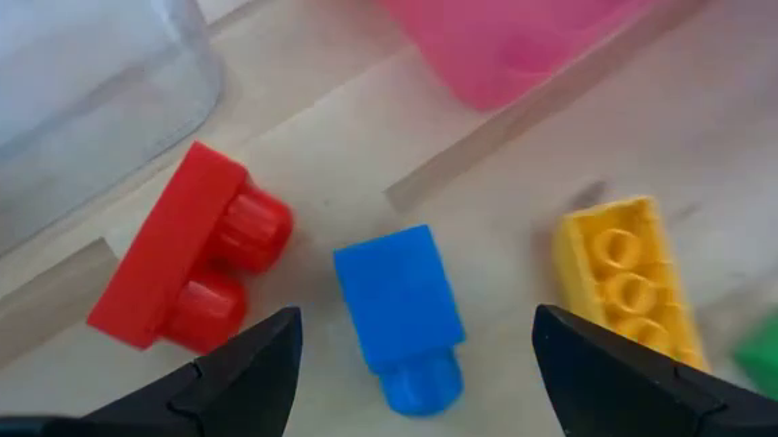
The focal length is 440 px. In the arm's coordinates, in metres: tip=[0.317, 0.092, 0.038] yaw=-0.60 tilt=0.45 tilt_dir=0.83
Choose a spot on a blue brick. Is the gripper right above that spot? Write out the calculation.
Blue brick: pixel (401, 317)
Spot straight below the gripper: (410, 317)
Error right in the picture: about -0.003 m
Error up in the picture: about 0.001 m
Picture right, in the arm's axes = (cos(yaw), sin(yaw)) = (cos(-0.60), sin(-0.60)) = (0.825, -0.565)
Picture up, in the arm's axes = (-sin(yaw), cos(yaw)) = (0.565, 0.825)
Move = error right * picture right + error up * picture up = -0.003 * (0.825, -0.565) + 0.001 * (0.565, 0.825) = (-0.002, 0.003) m
Target = tip + move = (0.317, 0.092) + (-0.002, 0.003) = (0.315, 0.095) m
Distance to move = sqrt((-0.002)^2 + 0.003^2) = 0.004 m
Lined up (within 0.02 m)? 0.004 < 0.02, so yes
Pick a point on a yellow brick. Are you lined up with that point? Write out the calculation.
Yellow brick: pixel (627, 275)
Spot straight below the gripper: (410, 317)
Error right in the picture: about 0.077 m
Error up in the picture: about 0.014 m
Picture right, in the arm's axes = (cos(yaw), sin(yaw)) = (cos(-0.60), sin(-0.60)) = (0.825, -0.565)
Picture up, in the arm's axes = (-sin(yaw), cos(yaw)) = (0.565, 0.825)
Move = error right * picture right + error up * picture up = 0.077 * (0.825, -0.565) + 0.014 * (0.565, 0.825) = (0.071, -0.032) m
Target = tip + move = (0.317, 0.092) + (0.071, -0.032) = (0.388, 0.060) m
Distance to move = sqrt(0.071^2 + (-0.032)^2) = 0.078 m
Lined up (within 0.02 m)? 0.078 >= 0.02, so no
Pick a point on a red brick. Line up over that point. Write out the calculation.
Red brick: pixel (190, 250)
Spot straight below the gripper: (410, 317)
Error right in the picture: about -0.067 m
Error up in the picture: about 0.021 m
Picture right, in the arm's axes = (cos(yaw), sin(yaw)) = (cos(-0.60), sin(-0.60)) = (0.825, -0.565)
Picture up, in the arm's axes = (-sin(yaw), cos(yaw)) = (0.565, 0.825)
Move = error right * picture right + error up * picture up = -0.067 * (0.825, -0.565) + 0.021 * (0.565, 0.825) = (-0.043, 0.055) m
Target = tip + move = (0.317, 0.092) + (-0.043, 0.055) = (0.274, 0.147) m
Distance to move = sqrt((-0.043)^2 + 0.055^2) = 0.070 m
Already lined up (within 0.02 m)? 0.070 >= 0.02, so no
